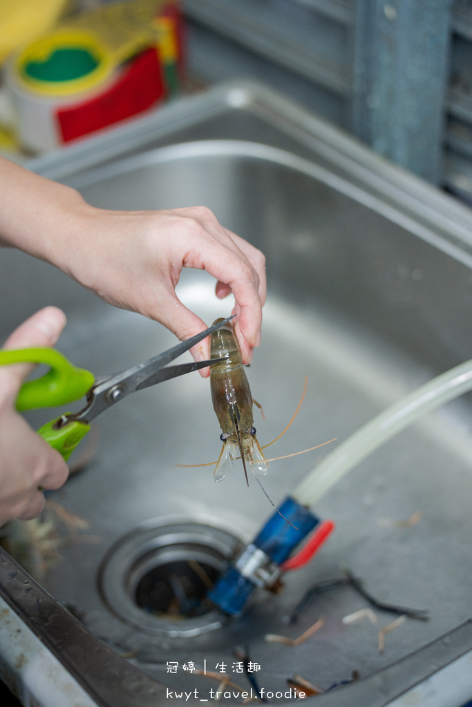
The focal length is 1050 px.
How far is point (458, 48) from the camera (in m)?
0.906
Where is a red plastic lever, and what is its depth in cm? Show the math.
Position in the image: (309, 547)
Endpoints: (286, 571), (333, 522)
Span in pixels = sqrt((333 - 286)**2 + (571 - 522)**2) = 68 px
Real span ~ 5.1 cm
Depth = focal length * real span / span in pixels = 1050 * 5.1 / 68 = 78.8 cm
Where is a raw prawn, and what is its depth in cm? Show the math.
Position in the image: (238, 413)
Endpoints: (216, 320), (290, 525)
Span in pixels = sqrt((290 - 216)**2 + (525 - 320)**2) = 218 px
Real span ~ 14.7 cm
Depth = focal length * real span / span in pixels = 1050 * 14.7 / 218 = 70.8 cm
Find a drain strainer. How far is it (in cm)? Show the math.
Position in the image: (168, 576)
Endpoints: (106, 601), (240, 547)
Span in pixels = sqrt((240 - 106)**2 + (601 - 547)**2) = 144 px
Real span ~ 11.9 cm
Depth = focal length * real span / span in pixels = 1050 * 11.9 / 144 = 86.8 cm
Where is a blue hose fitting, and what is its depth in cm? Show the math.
Position in the image: (263, 557)
Endpoints: (219, 608), (305, 507)
Span in pixels = sqrt((305 - 219)**2 + (608 - 507)**2) = 133 px
Real span ~ 9.8 cm
Depth = focal length * real span / span in pixels = 1050 * 9.8 / 133 = 77.4 cm
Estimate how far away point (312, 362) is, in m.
0.913
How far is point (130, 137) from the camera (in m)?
0.964
